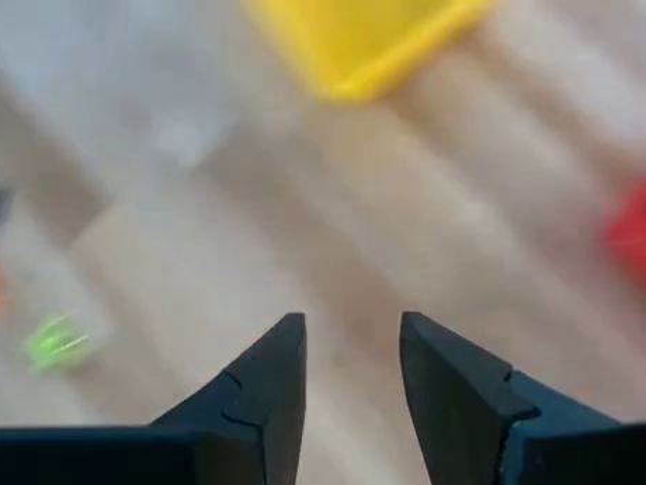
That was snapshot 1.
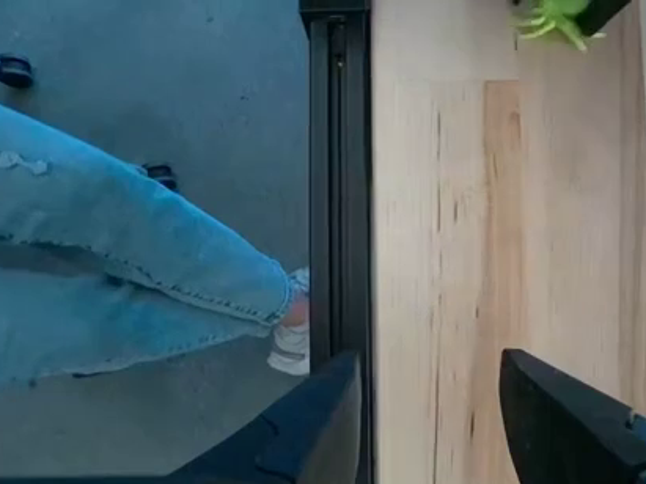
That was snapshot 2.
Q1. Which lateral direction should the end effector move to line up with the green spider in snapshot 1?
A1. left

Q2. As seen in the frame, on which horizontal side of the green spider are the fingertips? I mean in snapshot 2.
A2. left

